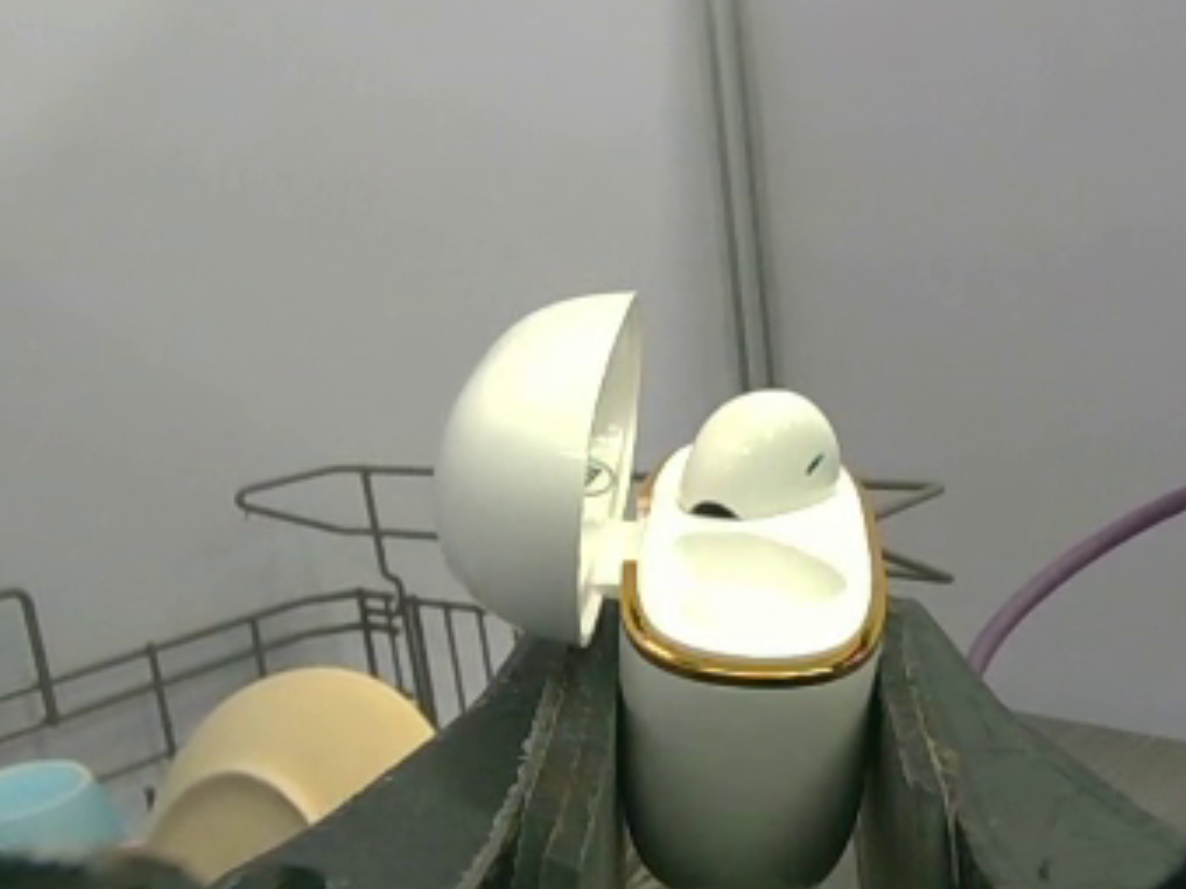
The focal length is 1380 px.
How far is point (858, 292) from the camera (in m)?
1.01
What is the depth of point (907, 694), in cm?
10.9
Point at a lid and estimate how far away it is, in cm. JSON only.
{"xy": [540, 439], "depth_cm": 10.7}
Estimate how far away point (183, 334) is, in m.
0.75
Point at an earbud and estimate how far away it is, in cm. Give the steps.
Pixel: (764, 456)
Edge pixels: (690, 453), (837, 453)
Size in pixels = 837 − 690 = 147 px
Physical size ≈ 1.4 cm
Distance from the camera = focal length × physical size / size in pixels = 1380 × 1.4 / 147 = 13.1 cm
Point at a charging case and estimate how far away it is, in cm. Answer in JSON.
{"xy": [750, 614], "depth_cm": 11.5}
